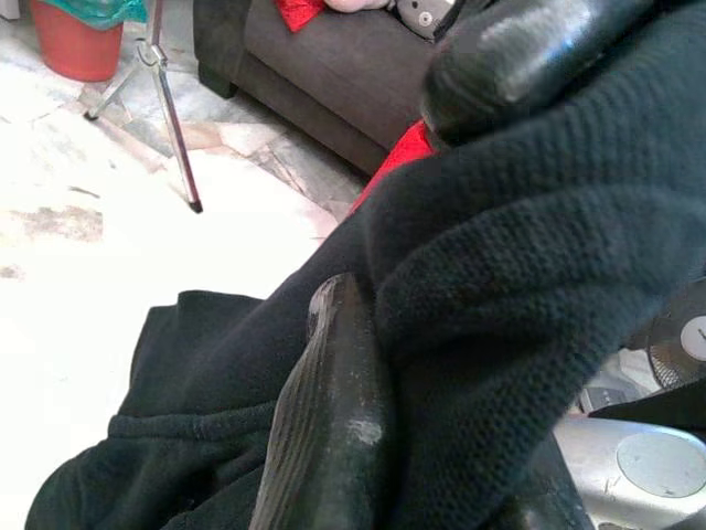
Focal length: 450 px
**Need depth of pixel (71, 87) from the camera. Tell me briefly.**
Roughly 124.7 cm.

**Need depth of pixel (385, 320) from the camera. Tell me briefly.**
Roughly 6.6 cm.

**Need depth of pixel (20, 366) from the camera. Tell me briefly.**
Roughly 77.4 cm.

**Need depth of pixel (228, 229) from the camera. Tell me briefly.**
Roughly 115.8 cm.

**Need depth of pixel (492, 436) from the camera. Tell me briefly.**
Roughly 6.3 cm.

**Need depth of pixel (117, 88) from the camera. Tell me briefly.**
Roughly 110.1 cm.

